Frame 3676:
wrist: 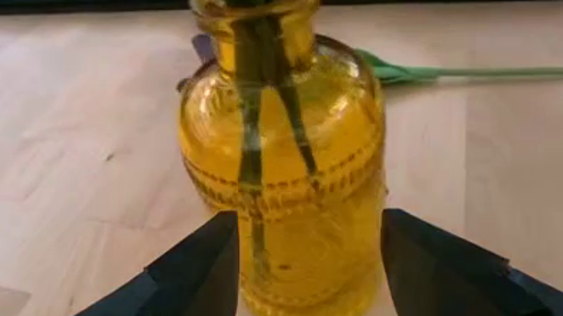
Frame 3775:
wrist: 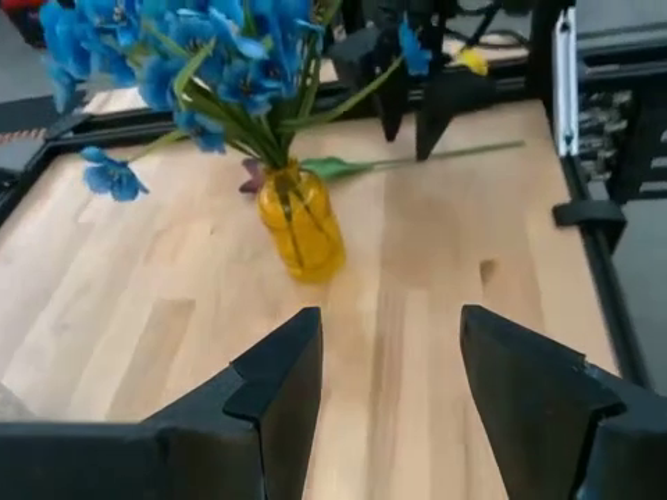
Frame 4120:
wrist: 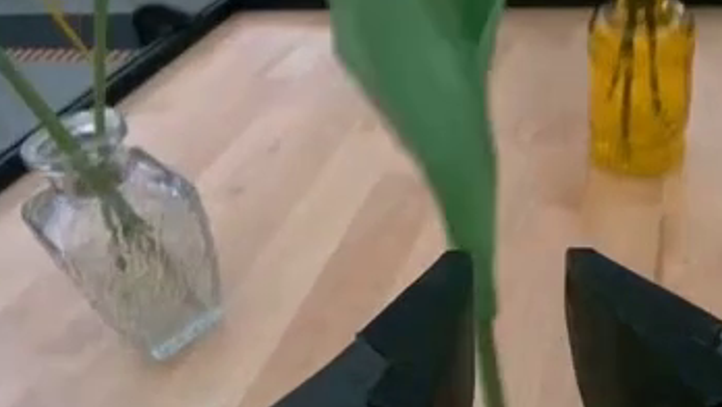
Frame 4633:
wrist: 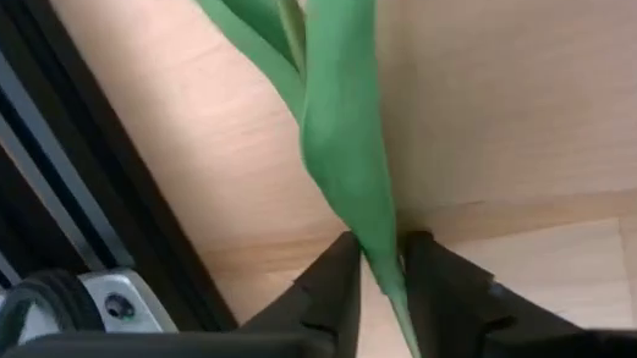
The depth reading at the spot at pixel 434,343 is 8 centimetres.
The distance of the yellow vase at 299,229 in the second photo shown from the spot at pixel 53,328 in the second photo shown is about 30 centimetres.
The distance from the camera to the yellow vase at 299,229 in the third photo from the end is 39 centimetres.
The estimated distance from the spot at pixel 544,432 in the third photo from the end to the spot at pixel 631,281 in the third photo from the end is 144 centimetres.
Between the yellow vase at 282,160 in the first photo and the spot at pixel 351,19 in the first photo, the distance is 26 centimetres.
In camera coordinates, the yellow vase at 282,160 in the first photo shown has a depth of 12 centimetres.
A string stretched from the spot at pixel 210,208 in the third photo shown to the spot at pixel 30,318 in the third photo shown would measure 12 centimetres.
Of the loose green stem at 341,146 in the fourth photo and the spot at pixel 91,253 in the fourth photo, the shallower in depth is the loose green stem at 341,146 in the fourth photo.
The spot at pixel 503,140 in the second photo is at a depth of 52 centimetres.
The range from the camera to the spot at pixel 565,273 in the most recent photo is 9 centimetres.
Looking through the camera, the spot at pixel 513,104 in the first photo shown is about 25 centimetres away.
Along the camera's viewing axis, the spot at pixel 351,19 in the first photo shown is 36 centimetres out.
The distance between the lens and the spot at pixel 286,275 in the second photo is 46 centimetres.
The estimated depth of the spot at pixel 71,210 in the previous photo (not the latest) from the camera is 33 centimetres.
